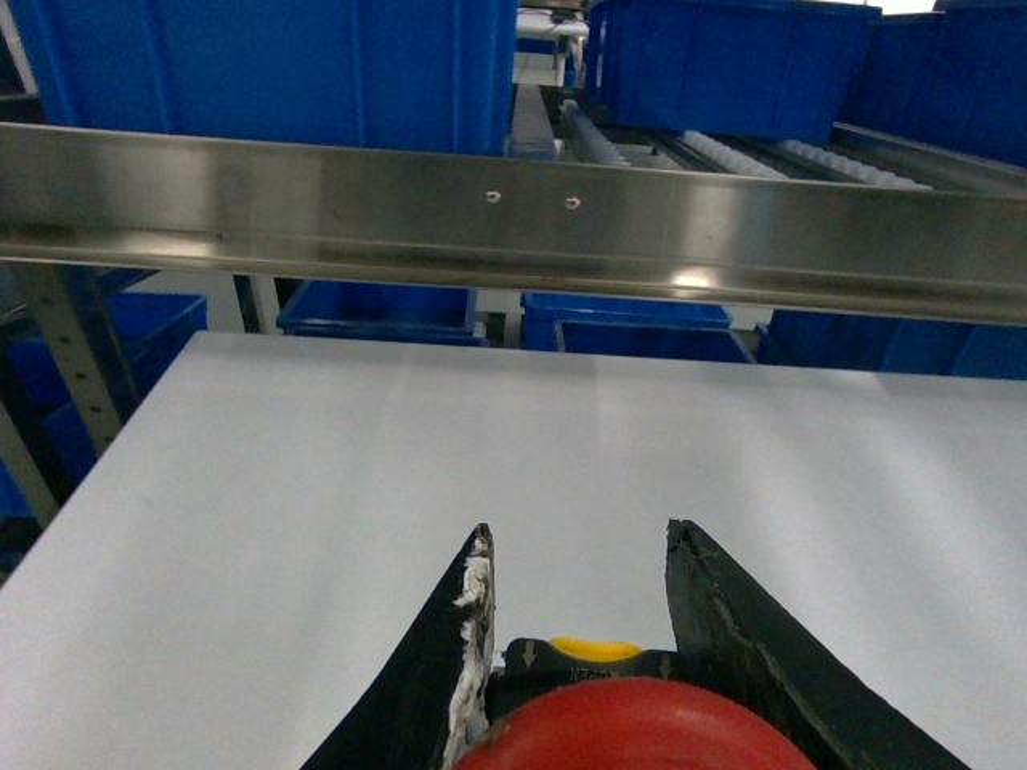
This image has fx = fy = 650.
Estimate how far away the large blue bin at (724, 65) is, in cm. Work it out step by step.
Physical size ≈ 37.9 cm
Edges: (588, 56), (851, 74)
Size in pixels = sqrt((851 - 588)^2 + (74 - 56)^2) = 264 px
Distance = focal length * physical size / size in pixels = 650 * 37.9 / 264 = 93.3 cm
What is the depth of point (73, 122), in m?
0.44
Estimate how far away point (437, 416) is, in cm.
50.9
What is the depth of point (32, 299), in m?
0.66
